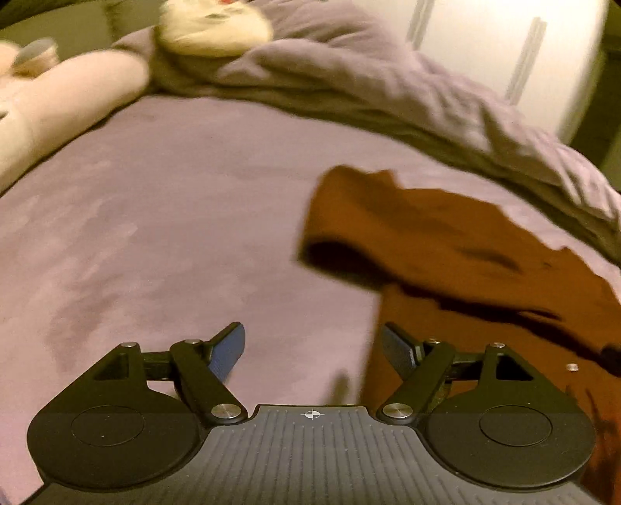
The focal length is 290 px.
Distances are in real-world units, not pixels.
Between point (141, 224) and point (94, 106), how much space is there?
0.305 m

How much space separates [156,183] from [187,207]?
0.194ft

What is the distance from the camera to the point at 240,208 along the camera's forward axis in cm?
26.3

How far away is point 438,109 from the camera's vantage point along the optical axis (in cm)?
45.4

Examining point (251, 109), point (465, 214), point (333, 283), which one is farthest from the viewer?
point (251, 109)

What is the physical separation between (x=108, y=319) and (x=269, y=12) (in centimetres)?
76.6

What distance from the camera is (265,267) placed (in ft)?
0.717

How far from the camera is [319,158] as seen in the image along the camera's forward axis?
0.378 m

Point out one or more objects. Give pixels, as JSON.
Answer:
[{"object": "pale pink plush", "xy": [58, 101]}]

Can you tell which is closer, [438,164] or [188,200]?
[188,200]

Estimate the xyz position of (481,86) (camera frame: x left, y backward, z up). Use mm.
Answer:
(-667, -848, 668)

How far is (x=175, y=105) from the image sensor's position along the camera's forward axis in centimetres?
43.2

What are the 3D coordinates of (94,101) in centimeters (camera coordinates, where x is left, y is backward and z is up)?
(34.3, -31.3, 24.7)

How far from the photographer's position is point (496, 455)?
0.040 metres

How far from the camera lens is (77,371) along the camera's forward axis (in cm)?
12.6

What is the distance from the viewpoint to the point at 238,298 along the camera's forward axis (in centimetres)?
19.4

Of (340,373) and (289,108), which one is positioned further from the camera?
(289,108)

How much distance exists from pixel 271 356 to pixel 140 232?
5.97 inches
